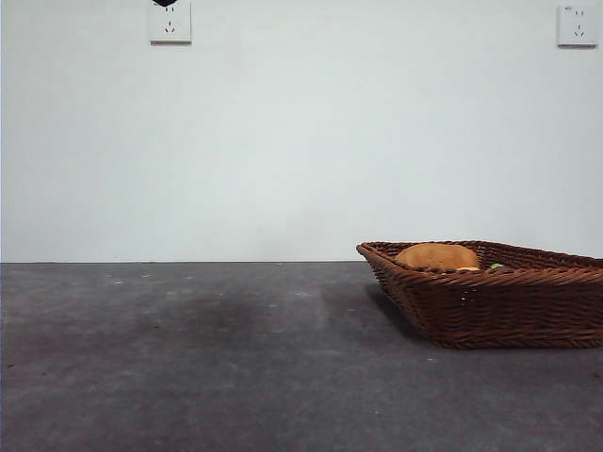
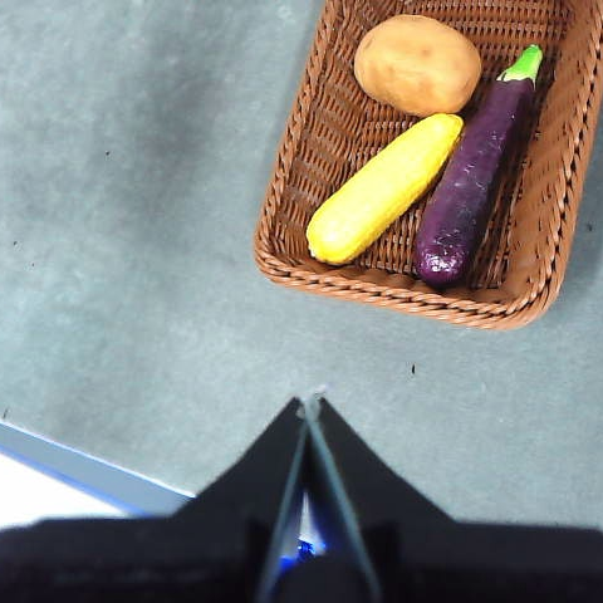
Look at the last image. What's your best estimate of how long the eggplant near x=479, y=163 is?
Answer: 16.3 cm
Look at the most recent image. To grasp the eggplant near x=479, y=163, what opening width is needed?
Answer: 3.3 cm
